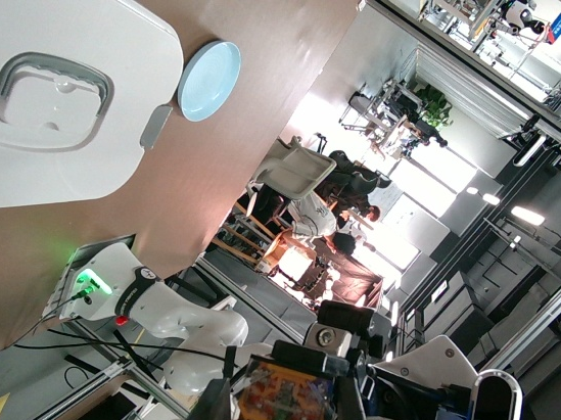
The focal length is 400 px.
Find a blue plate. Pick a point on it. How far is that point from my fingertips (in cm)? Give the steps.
Where the fingertips would meet: pixel (282, 399), depth ≈ 16.4 cm
Blue plate: pixel (209, 76), depth ≈ 81.7 cm
Forward = object depth − fingertip depth = 81.7 − 16.4 = 65.3 cm
Right of the fingertips ≈ -19.2 cm
Down from the fingertips ≈ -42.2 cm
Total distance = √(forward² + right² + down²) = √(65.3² + (-19.2)² + (-42.2)²) = 80.1 cm
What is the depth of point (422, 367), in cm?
25.0
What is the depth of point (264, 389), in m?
0.159
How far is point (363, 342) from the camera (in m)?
0.244
